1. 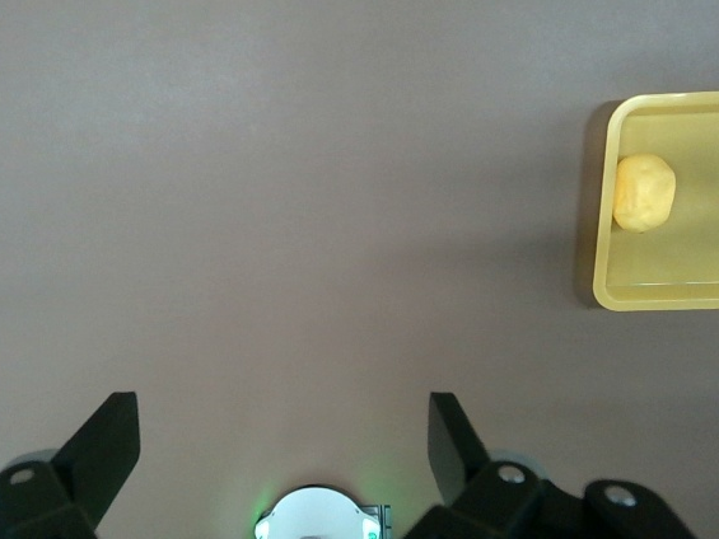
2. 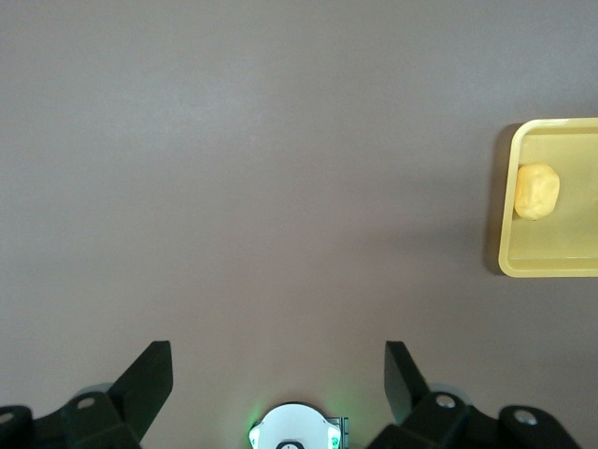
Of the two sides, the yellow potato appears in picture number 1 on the right.
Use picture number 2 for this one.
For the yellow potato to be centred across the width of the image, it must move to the left.
